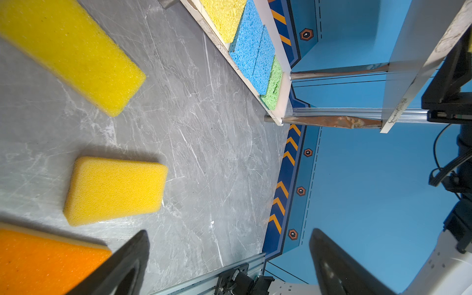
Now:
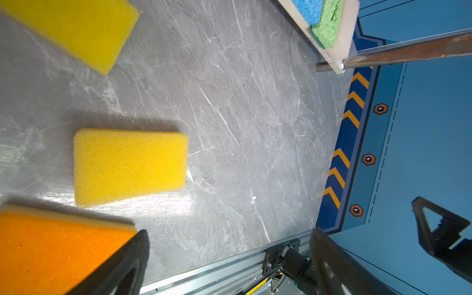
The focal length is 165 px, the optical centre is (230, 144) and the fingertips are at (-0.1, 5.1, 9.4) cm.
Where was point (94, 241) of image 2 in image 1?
[74, 259]
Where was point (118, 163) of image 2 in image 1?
[111, 187]
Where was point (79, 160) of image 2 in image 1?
[81, 183]
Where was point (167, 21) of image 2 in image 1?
[162, 80]
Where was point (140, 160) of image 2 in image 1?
[129, 185]
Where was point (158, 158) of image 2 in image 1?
[143, 184]
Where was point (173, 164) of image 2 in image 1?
[153, 189]
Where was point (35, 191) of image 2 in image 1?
[26, 211]
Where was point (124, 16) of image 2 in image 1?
[135, 78]
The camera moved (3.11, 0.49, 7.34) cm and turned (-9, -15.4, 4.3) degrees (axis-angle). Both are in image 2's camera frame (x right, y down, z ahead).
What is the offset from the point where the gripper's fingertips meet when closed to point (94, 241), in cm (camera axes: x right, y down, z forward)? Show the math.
In image 1: (74, 259)
Lens distortion: small
Corrected for the turn = (74, 259) rotated by (9, 15.4, -4.3) degrees = (156, 216)
Parallax in x = 156 − 94 = 62 px
Pixels from centre = 156 − 230 = -74 px
Depth = (focal length × move right − pixels from centre × move ahead) / parallax = (165 × 3.11 − (-74) × 7.34) / 62 = (513.15 − (-543.16)) / 62 = 1056.31 / 62 = 17.0 cm
Right of the camera ≈ -13.9 cm
Down from the camera ≈ 9.3 cm
From the fingertips = (right, down, depth) − fingertips = (-13.9, 9.3, 17.0) − (-0.1, 5.1, 9.4) = (-13.8, 4.2, 7.6) cm
If I closed now, would that point be between the fingertips? no
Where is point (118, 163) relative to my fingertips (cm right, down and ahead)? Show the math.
In image 1: (111, 187)
Lens distortion: small
Corrected for the turn = (111, 187) rotated by (9, 15.4, -4.3) degrees = (173, 162)
Parallax in x = 173 − 118 = 55 px
Pixels from centre = 173 − 230 = -57 px
Depth = (focal length × move right − pixels from centre × move ahead) / parallax = (165 × 3.11 − (-57) × 7.34) / 55 = (513.15 − (-418.38)) / 55 = 931.53 / 55 = 16.9 cm
Right of the camera ≈ -11.4 cm
Down from the camera ≈ 1.8 cm
From the fingertips = (right, down, depth) − fingertips = (-11.4, 1.8, 16.9) − (-0.1, 5.1, 9.4) = (-11.3, -3.3, 7.5) cm
If I closed now, would that point be between the fingertips? no
